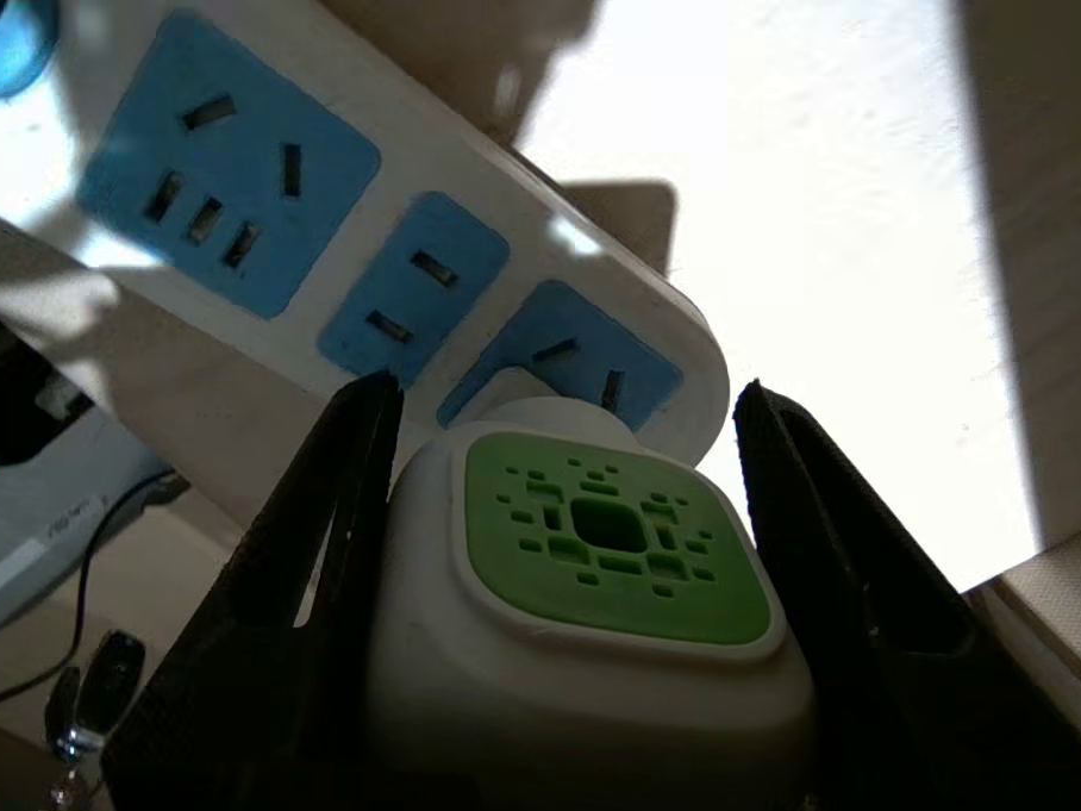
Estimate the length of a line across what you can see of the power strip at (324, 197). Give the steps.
Physical size ~ 5.8 cm
Edges: (240, 350), (396, 67)
Size in pixels = sqrt((396 - 240)**2 + (350 - 67)**2) = 323 px
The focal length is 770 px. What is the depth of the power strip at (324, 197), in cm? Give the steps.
Depth = focal length * physical size / size in pixels = 770 * 5.8 / 323 = 13.8 cm
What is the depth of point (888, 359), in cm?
19.8
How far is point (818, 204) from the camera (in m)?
0.170
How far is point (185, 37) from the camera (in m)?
0.118
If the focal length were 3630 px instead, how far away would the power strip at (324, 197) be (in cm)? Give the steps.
Depth = focal length * physical size / size in pixels = 3630 * 5.8 / 323 = 65.2 cm
